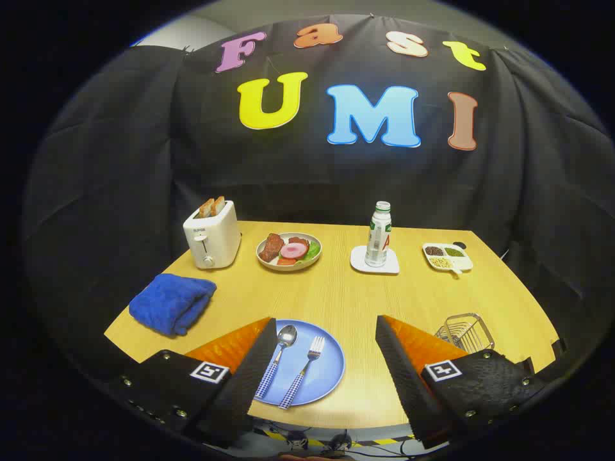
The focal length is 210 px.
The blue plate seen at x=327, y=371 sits 27 centimeters from the camera.
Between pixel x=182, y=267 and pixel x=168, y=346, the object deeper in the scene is pixel x=182, y=267.
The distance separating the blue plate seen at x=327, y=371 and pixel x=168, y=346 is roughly 33 centimeters.
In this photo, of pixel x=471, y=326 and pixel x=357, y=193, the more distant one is pixel x=357, y=193.
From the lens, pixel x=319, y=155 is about 91 centimeters away.
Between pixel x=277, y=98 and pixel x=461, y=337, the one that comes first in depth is pixel x=461, y=337.
